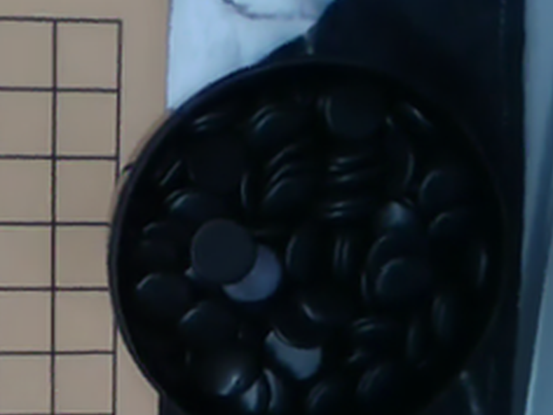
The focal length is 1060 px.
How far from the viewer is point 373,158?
351mm

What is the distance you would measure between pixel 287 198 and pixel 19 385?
0.389 feet

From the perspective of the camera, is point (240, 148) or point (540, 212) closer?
point (240, 148)

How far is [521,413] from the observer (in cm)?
41.6

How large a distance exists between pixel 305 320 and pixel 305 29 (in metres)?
0.10

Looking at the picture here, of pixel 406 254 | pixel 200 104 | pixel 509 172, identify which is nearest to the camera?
pixel 200 104

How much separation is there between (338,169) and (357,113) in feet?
0.06

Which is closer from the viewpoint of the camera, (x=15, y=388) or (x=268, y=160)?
(x=268, y=160)

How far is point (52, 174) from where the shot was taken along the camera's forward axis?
0.36 meters

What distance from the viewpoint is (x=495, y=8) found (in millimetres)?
389

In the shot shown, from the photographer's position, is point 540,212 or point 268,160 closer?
point 268,160

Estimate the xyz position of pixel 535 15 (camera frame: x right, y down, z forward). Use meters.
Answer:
(0.089, -0.067, 0.398)

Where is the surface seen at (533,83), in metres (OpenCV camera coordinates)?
(0.090, -0.044, 0.402)

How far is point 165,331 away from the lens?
1.127ft

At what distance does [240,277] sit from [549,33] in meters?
0.15

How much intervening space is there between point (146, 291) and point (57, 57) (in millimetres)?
89

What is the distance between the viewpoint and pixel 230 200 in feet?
1.12

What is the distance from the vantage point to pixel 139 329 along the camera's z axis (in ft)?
1.11

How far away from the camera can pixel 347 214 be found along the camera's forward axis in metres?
0.35

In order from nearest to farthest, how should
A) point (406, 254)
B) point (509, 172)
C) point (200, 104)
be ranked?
point (200, 104) < point (406, 254) < point (509, 172)

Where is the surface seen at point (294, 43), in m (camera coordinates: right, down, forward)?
(0.006, -0.056, 0.375)

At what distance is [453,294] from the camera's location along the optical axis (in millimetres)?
357

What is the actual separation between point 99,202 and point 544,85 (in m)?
0.17
